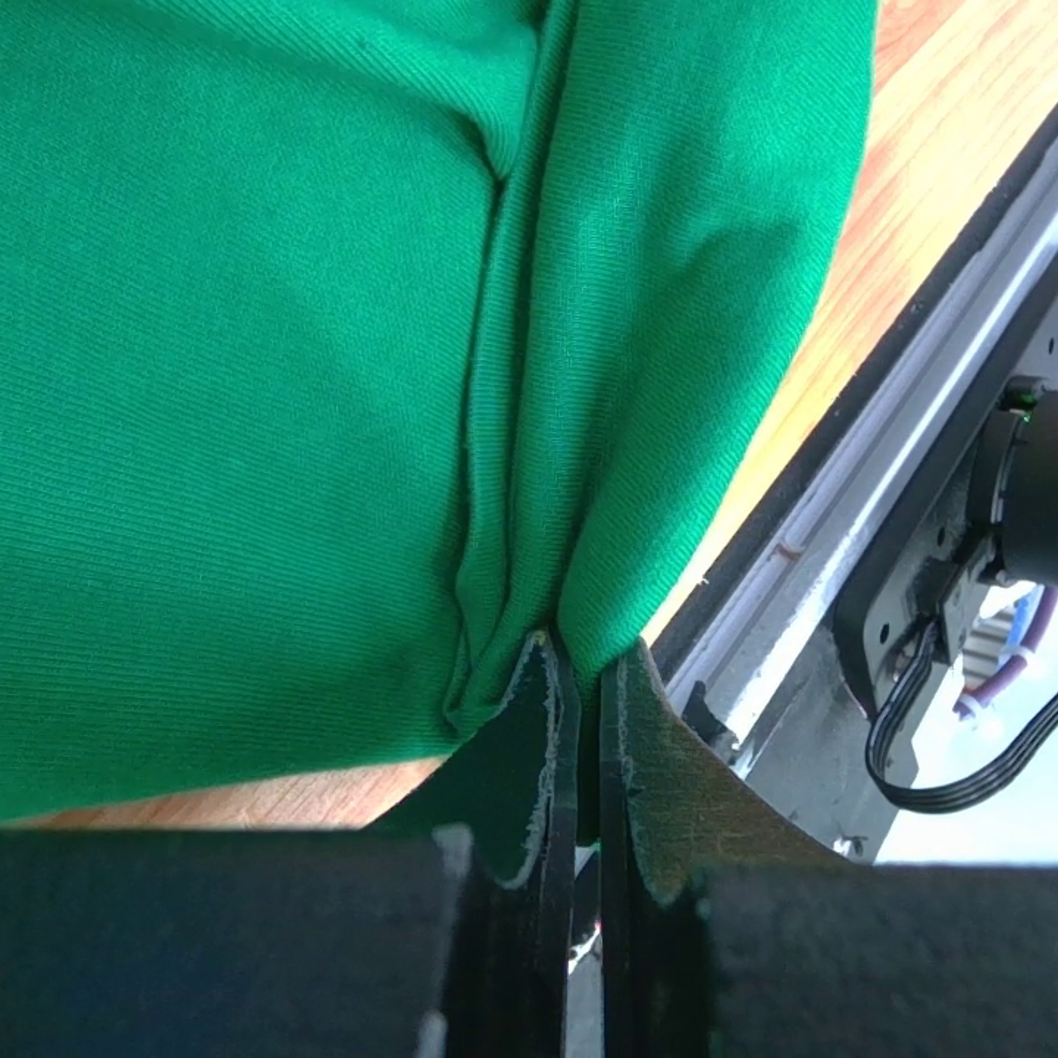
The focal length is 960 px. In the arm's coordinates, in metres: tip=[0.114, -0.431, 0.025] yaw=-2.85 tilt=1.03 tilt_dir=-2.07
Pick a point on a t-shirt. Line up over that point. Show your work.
T-shirt: at (84, 332)
Going straight down, the gripper lands at: (535, 643)
Gap right in the picture ~ -0.065 m
Gap up in the picture ~ 0.051 m
Picture right, in the arm's axes = (cos(yaw), sin(yaw)) = (cos(-2.85), sin(-2.85)) = (-0.958, -0.287)
Picture up, in the arm's axes = (-sin(yaw), cos(yaw)) = (0.287, -0.958)
Move = gap right * picture right + gap up * picture up = -0.065 * (-0.958, -0.287) + 0.051 * (0.287, -0.958) = (0.077, -0.030) m
New position = tip + move = (0.114, -0.431) + (0.077, -0.030) = (0.191, -0.461) m
Distance to move = sqrt(0.077**2 + (-0.030)**2) = 0.083 m
Lined up before the move (within 0.02 m)? 0.083 >= 0.02, so no
